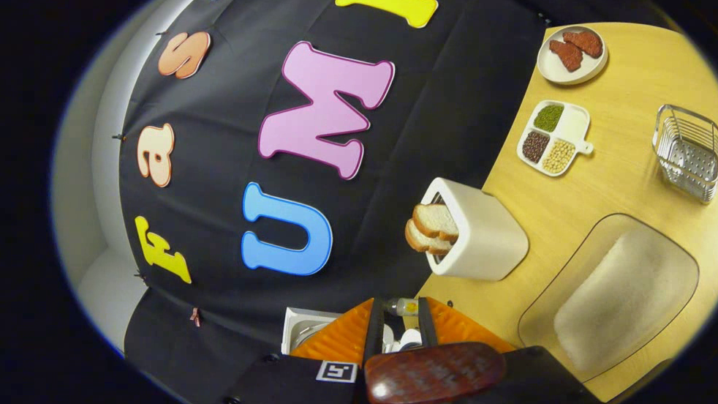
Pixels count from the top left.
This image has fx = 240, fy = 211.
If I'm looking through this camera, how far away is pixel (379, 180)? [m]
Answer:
0.627 meters.
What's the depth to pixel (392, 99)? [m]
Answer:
0.542 meters.
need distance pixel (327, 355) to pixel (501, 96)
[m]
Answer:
0.731 meters.
